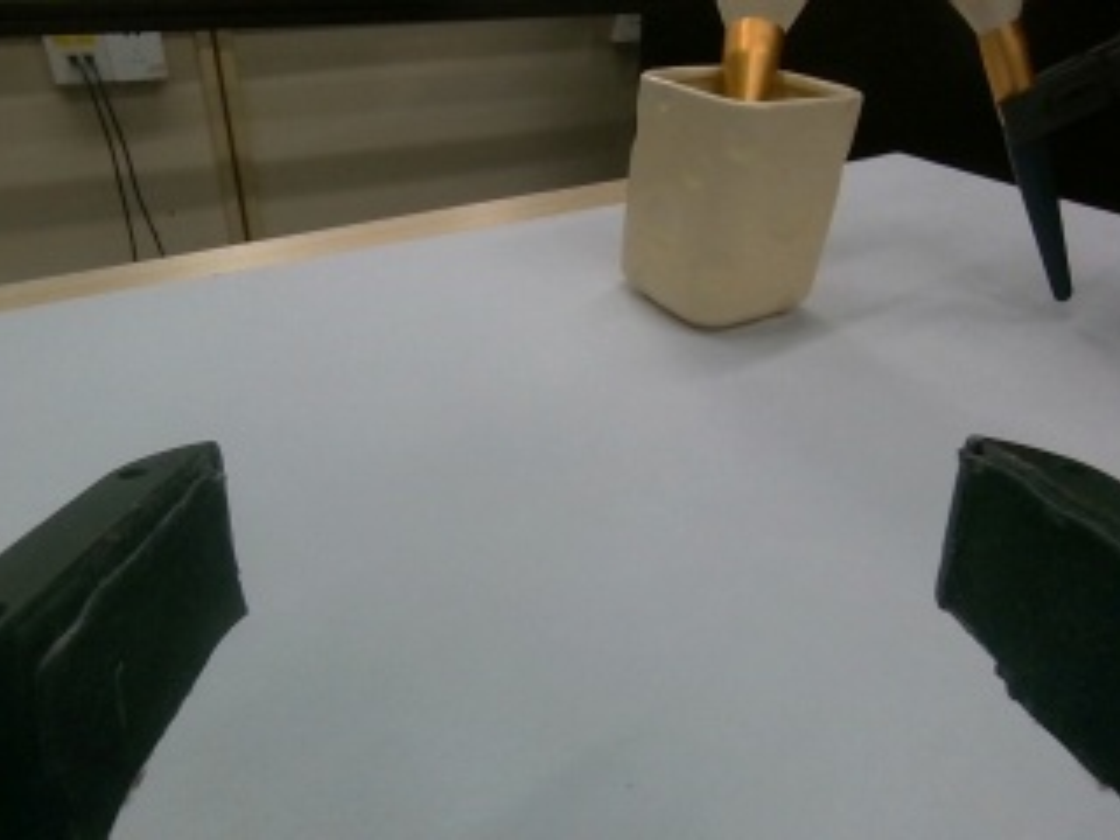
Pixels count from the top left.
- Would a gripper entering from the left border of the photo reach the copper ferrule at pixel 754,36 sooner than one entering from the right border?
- No.
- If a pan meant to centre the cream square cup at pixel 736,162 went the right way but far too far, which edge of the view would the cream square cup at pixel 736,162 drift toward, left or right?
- Left.
